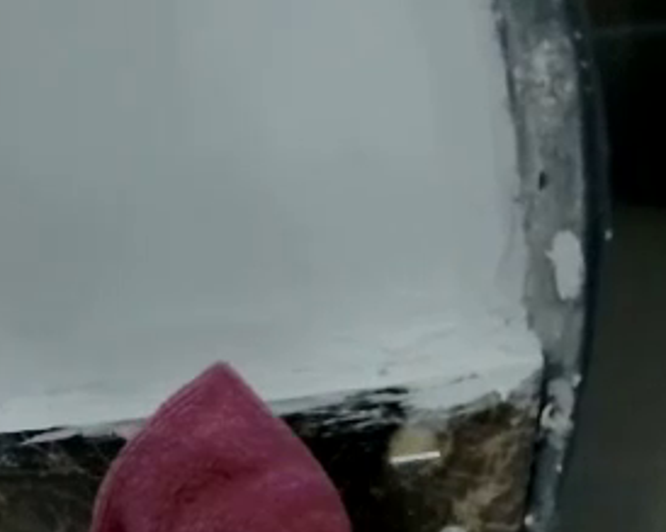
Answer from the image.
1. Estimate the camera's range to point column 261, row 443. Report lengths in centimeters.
8.4 cm
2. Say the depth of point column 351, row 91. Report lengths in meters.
0.096 m
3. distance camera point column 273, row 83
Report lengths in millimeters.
96 mm
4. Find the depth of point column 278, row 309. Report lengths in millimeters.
96 mm
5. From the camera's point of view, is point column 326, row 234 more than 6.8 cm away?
Yes
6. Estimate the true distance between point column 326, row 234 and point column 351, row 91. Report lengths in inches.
1.5 in
